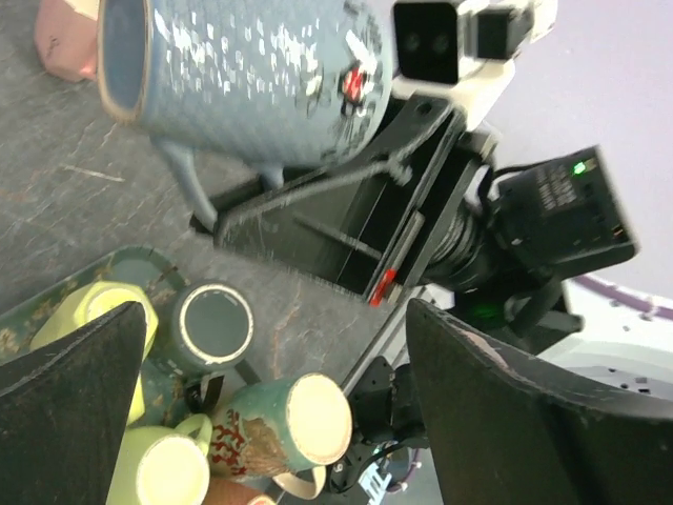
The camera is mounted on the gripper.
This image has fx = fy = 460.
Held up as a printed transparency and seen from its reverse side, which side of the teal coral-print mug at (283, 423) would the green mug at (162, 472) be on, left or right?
right
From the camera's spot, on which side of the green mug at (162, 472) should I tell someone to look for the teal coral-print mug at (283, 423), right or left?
right
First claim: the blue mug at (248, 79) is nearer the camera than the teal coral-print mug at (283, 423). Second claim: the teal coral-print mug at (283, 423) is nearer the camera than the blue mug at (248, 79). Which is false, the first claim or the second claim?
the second claim
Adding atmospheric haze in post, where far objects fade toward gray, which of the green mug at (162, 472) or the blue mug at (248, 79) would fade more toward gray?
the green mug
